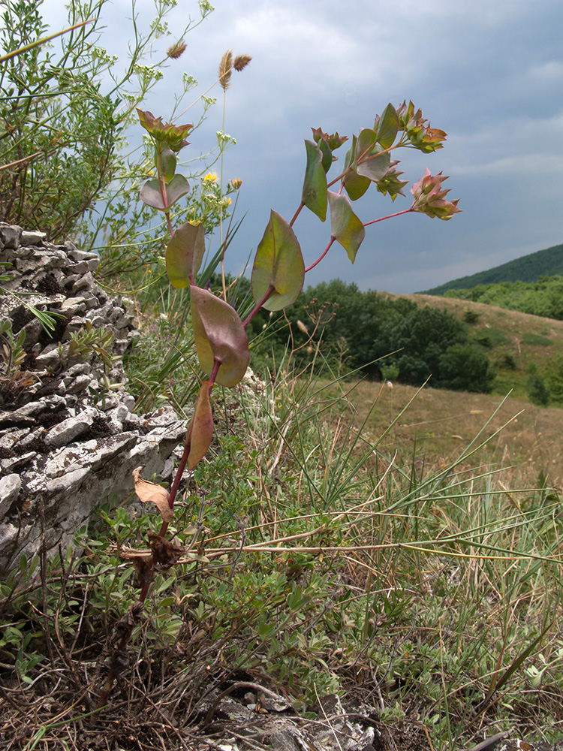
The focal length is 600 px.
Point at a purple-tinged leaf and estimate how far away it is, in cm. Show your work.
Position in the image: (218, 337)
Edge pixels: (199, 287), (236, 384)
Size in the image = √((236 − 199)² + (384 − 287)²) = 104 px
Actual size ≈ 4.5 cm
Depth = focal length × actual size / size in the image = 600 × 4.5 / 104 = 26.0 cm
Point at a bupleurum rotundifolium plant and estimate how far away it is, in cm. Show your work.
Position in the image: (266, 272)
Edge pixels: (103, 700), (387, 105)
Size in the image = √((387 − 103)² + (700 − 105)²) = 659 px
Actual size ≈ 30.7 cm
Depth = focal length × actual size / size in the image = 600 × 30.7 / 659 = 28.0 cm
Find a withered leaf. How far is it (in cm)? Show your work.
Position in the image: (200, 426)
Edge pixels: (192, 468), (207, 381)
Size in the image = √((207 − 192)² + (468 − 381)²) = 88 px
Actual size ≈ 3.8 cm
Depth = focal length × actual size / size in the image = 600 × 3.8 / 88 = 25.9 cm
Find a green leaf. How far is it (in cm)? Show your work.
Position in the image: (278, 265)
Edge pixels: (276, 309), (279, 215)
Size in the image = √((279 − 276)² + (309 − 215)²) = 94 px
Actual size ≈ 4.3 cm
Depth = focal length × actual size / size in the image = 600 × 4.3 / 94 = 27.4 cm
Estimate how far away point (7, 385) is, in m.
0.393
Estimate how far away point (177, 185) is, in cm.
33.9
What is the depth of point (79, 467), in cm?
35.6
